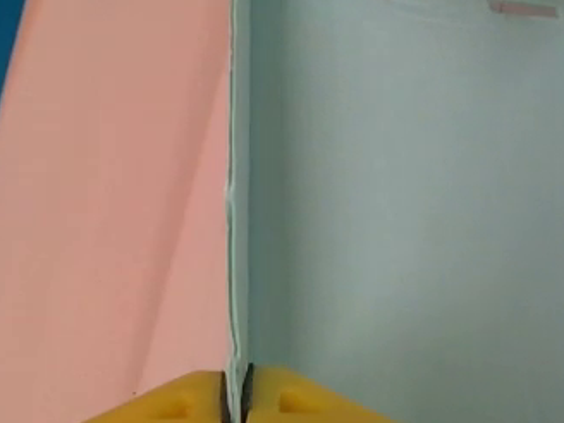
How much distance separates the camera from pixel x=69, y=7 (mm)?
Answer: About 386 mm
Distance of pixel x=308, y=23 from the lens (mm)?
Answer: About 190 mm
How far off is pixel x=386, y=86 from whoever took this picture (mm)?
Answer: About 187 mm
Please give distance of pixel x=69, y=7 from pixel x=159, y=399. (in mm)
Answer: About 354 mm
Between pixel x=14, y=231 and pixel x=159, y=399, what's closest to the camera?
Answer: Pixel x=159, y=399
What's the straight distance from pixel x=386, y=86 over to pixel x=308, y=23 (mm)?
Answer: About 28 mm
